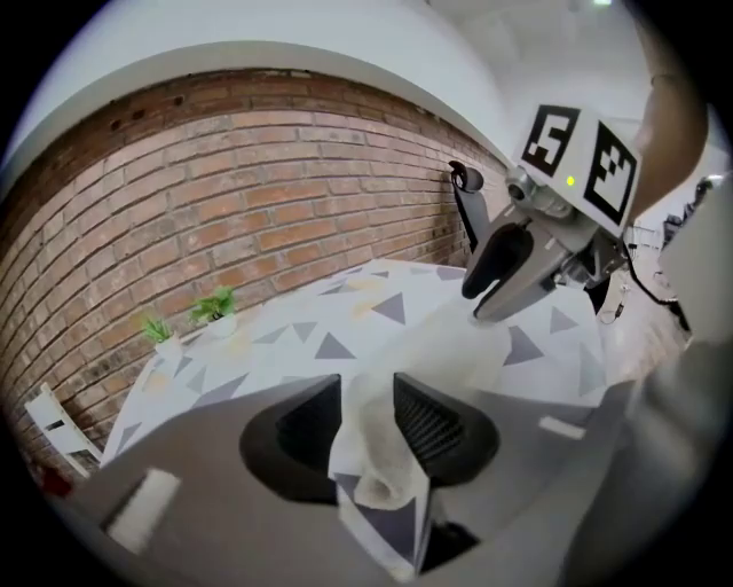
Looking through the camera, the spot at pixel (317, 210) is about 46.3 cm away.
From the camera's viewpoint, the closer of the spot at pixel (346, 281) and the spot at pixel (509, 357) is the spot at pixel (509, 357).
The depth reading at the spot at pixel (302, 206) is 43.5 cm.
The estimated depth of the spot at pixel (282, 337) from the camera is 26.2 cm.
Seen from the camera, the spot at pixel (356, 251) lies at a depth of 57.2 cm.
